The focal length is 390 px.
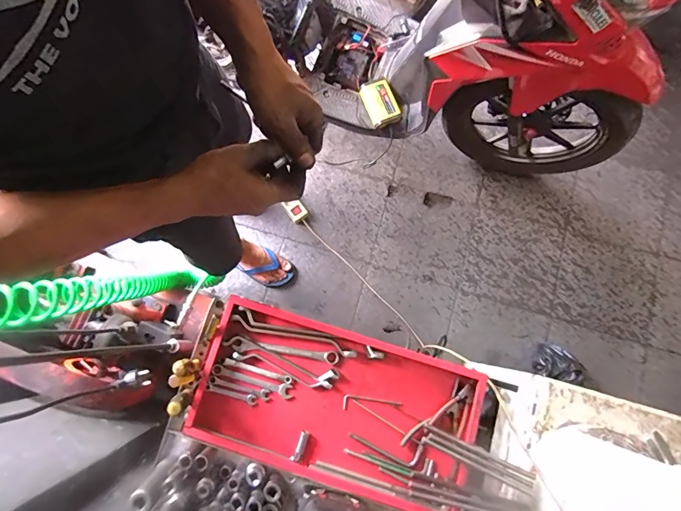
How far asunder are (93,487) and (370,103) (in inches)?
40.46

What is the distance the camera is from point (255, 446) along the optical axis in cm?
69.6

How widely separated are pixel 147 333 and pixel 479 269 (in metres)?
1.021

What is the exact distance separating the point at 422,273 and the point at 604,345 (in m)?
0.586

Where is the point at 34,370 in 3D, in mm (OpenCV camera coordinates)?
(-580, 218, 691)

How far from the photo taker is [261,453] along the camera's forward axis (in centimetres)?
68.4

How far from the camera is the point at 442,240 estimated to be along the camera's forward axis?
133.8cm

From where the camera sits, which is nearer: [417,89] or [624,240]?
[417,89]

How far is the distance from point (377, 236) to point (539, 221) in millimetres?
542

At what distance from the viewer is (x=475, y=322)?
1.290m

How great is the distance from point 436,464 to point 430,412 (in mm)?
87

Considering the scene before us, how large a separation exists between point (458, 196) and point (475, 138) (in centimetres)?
19.6

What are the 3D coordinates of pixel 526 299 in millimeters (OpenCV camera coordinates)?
(590, 142, 1314)

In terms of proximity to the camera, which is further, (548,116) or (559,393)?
(548,116)

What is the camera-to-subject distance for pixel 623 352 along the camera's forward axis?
4.196ft

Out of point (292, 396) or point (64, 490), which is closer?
point (64, 490)

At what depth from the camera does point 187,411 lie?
691 mm

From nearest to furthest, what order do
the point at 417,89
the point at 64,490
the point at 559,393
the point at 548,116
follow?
the point at 64,490
the point at 559,393
the point at 417,89
the point at 548,116

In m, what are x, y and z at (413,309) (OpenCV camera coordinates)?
(0.229, 0.174, 1.284)

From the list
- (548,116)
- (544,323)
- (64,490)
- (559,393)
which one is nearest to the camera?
(64,490)

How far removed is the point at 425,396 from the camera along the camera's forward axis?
73.8 cm

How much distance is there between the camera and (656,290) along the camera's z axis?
133.3 centimetres

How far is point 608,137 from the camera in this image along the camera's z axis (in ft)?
3.559
